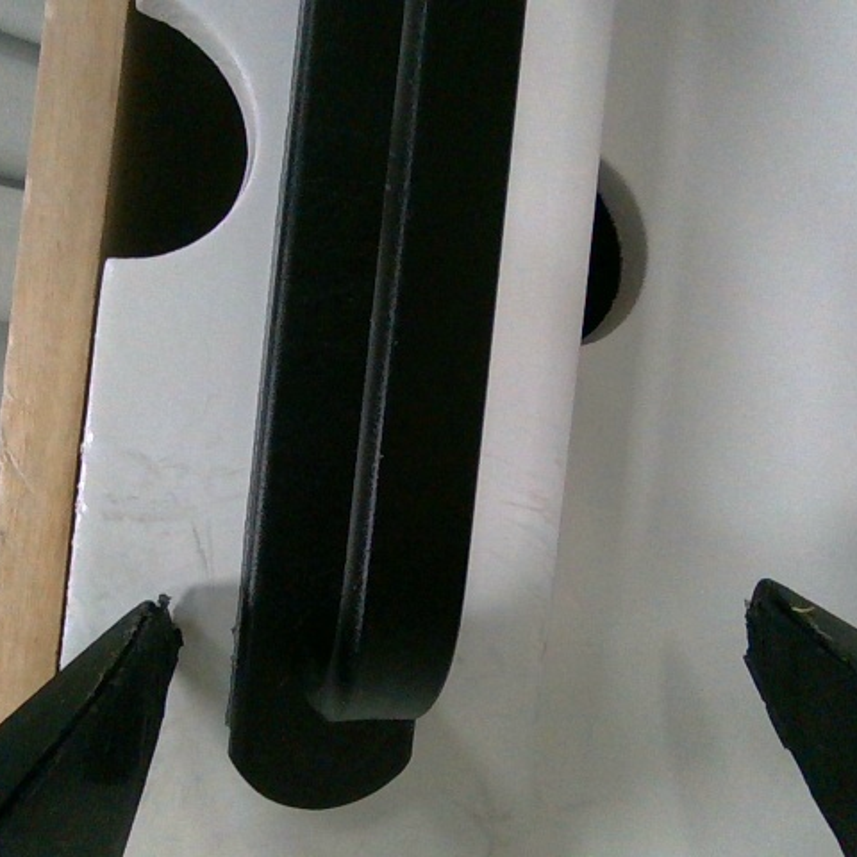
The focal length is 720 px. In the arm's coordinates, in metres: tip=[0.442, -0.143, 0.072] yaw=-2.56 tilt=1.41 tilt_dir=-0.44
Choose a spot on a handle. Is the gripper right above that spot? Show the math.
Handle: at (375, 395)
Going straight down, the gripper lands at: (437, 588)
Error right in the picture ≈ 0.018 m (as if seen from straight overhead; perspective puts the point's pixel left of the landing spot)
Error up in the picture ≈ 0.018 m
Picture right, in the arm's axes = (cos(yaw), sin(yaw)) = (cos(-2.56), sin(-2.56)) = (-0.836, -0.549)
Picture up, in the arm's axes = (-sin(yaw), cos(yaw)) = (0.549, -0.836)
Move = error right × picture right + error up × picture up = 0.018 × (-0.836, -0.549) + 0.018 × (0.549, -0.836) = (-0.005, -0.025) m
Target = tip + move = (0.442, -0.143) + (-0.005, -0.025) = (0.437, -0.168) m
Distance to move = √((-0.005)² + (-0.025)²) = 0.025 m
Lined up (within 0.02 m)? 0.025 ≥ 0.02, so no
